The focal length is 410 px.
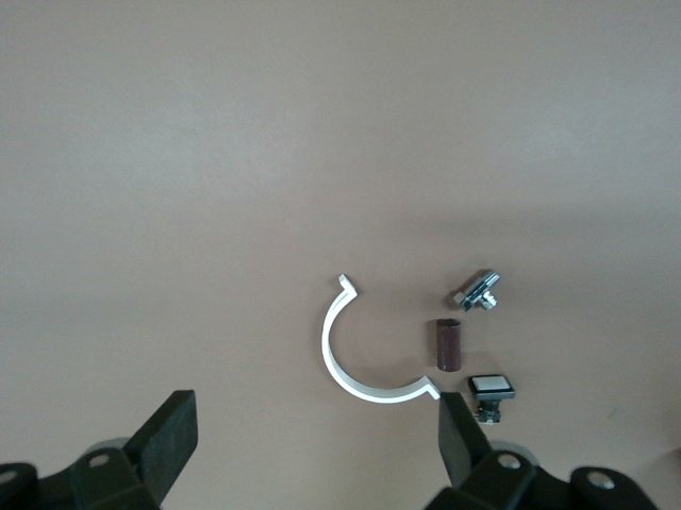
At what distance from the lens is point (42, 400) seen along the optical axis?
0.55m

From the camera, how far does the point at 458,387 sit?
54.5 centimetres

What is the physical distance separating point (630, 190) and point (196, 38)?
544mm

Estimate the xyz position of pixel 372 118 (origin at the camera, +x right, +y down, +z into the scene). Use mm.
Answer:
(34, -165, 481)

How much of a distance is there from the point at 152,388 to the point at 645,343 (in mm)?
653

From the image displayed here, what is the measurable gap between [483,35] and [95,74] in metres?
0.45

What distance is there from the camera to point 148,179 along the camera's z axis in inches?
19.51

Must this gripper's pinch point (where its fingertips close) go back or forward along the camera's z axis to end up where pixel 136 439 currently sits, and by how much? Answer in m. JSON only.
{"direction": "back", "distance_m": 0.049}

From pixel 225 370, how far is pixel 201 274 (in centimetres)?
13.1

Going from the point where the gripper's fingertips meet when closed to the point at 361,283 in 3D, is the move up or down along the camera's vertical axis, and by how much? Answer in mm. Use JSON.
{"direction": "up", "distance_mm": 33}

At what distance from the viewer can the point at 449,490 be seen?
0.295ft

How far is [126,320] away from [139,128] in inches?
9.54

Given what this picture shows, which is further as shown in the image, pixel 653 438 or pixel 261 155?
pixel 653 438

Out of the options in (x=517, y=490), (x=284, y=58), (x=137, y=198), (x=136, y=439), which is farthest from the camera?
(x=137, y=198)

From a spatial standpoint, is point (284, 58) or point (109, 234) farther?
point (109, 234)

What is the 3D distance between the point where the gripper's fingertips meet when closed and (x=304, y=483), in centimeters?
48.3

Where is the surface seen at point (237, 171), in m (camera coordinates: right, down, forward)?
(-0.127, -0.106, 0.494)

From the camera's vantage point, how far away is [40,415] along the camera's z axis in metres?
0.56

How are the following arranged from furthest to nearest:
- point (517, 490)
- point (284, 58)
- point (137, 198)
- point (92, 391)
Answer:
1. point (92, 391)
2. point (137, 198)
3. point (284, 58)
4. point (517, 490)

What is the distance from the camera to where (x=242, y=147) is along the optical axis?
19.21 inches

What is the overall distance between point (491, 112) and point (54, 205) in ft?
1.76

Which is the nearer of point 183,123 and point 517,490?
point 517,490

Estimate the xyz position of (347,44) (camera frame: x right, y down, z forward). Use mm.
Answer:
(4, -245, 466)

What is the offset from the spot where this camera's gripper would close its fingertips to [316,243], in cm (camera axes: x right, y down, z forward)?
(-2.3, -8.2, 34.6)

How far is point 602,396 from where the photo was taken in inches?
21.61

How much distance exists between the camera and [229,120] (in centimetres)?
48.3

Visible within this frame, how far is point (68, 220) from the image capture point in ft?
1.66
